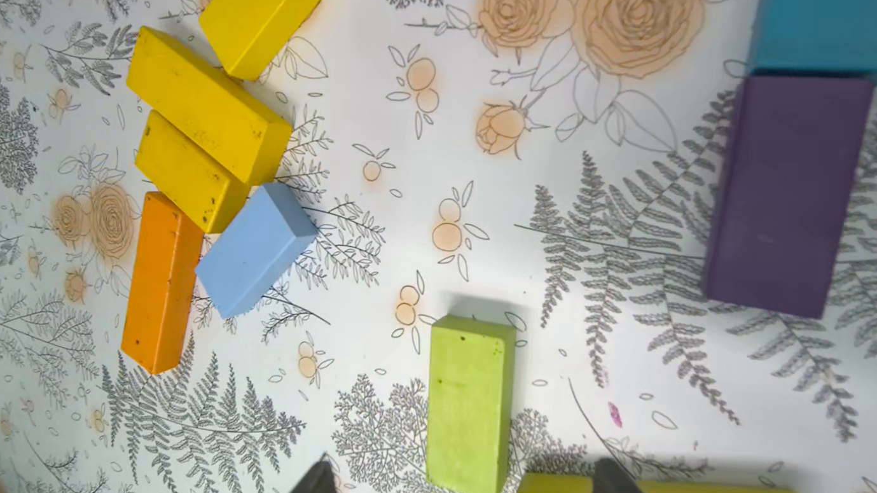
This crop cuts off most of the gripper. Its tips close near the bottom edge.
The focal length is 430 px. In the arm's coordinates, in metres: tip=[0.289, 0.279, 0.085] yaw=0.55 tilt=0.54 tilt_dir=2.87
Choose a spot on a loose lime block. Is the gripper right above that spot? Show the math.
Loose lime block: pixel (469, 403)
Spot straight below the gripper: (534, 366)
Offset right in the picture: about -0.021 m
Offset up in the picture: about -0.011 m
Picture right, in the arm's axes = (cos(yaw), sin(yaw)) = (cos(0.55), sin(0.55)) = (0.853, 0.523)
Picture up, in the arm's axes = (-sin(yaw), cos(yaw)) = (-0.523, 0.853)
Move = offset right * picture right + offset up * picture up = -0.021 * (0.853, 0.523) + (-0.011) * (-0.523, 0.853) = (-0.012, -0.020) m
New position = tip + move = (0.289, 0.279) + (-0.012, -0.020) = (0.277, 0.259) m
Distance to move = sqrt((-0.012)^2 + (-0.020)^2) = 0.023 m
Lined up (within 0.02 m)? 0.023 >= 0.02, so no
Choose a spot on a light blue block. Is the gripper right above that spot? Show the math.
Light blue block: pixel (253, 250)
Spot straight below the gripper: (534, 366)
Offset right in the picture: about -0.124 m
Offset up in the picture: about 0.039 m
Picture right, in the arm's axes = (cos(yaw), sin(yaw)) = (cos(0.55), sin(0.55)) = (0.853, 0.523)
Picture up, in the arm's axes = (-sin(yaw), cos(yaw)) = (-0.523, 0.853)
Move = offset right * picture right + offset up * picture up = -0.124 * (0.853, 0.523) + 0.039 * (-0.523, 0.853) = (-0.126, -0.032) m
New position = tip + move = (0.289, 0.279) + (-0.126, -0.032) = (0.163, 0.247) m
Distance to move = sqrt((-0.126)^2 + (-0.032)^2) = 0.130 m
Lined up (within 0.02 m)? 0.130 >= 0.02, so no
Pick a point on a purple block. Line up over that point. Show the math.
Purple block: pixel (787, 193)
Spot straight below the gripper: (534, 366)
Offset right in the picture: about 0.072 m
Offset up in the picture: about 0.062 m
Picture right, in the arm's axes = (cos(yaw), sin(yaw)) = (cos(0.55), sin(0.55)) = (0.853, 0.523)
Picture up, in the arm's axes = (-sin(yaw), cos(yaw)) = (-0.523, 0.853)
Move = offset right * picture right + offset up * picture up = 0.072 * (0.853, 0.523) + 0.062 * (-0.523, 0.853) = (0.029, 0.091) m
New position = tip + move = (0.289, 0.279) + (0.029, 0.091) = (0.318, 0.370) m
Distance to move = sqrt(0.029^2 + 0.091^2) = 0.096 m
Already lined up (within 0.02 m)? 0.096 >= 0.02, so no
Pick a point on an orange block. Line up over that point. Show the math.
Orange block: pixel (158, 285)
Spot straight below the gripper: (534, 366)
Offset right in the picture: about -0.192 m
Offset up in the picture: about 0.018 m
Picture right, in the arm's axes = (cos(yaw), sin(yaw)) = (cos(0.55), sin(0.55)) = (0.853, 0.523)
Picture up, in the arm's axes = (-sin(yaw), cos(yaw)) = (-0.523, 0.853)
Move = offset right * picture right + offset up * picture up = -0.192 * (0.853, 0.523) + 0.018 * (-0.523, 0.853) = (-0.173, -0.085) m
New position = tip + move = (0.289, 0.279) + (-0.173, -0.085) = (0.116, 0.194) m
Distance to move = sqrt((-0.173)^2 + (-0.085)^2) = 0.193 m
Already lined up (within 0.02 m)? 0.193 >= 0.02, so no
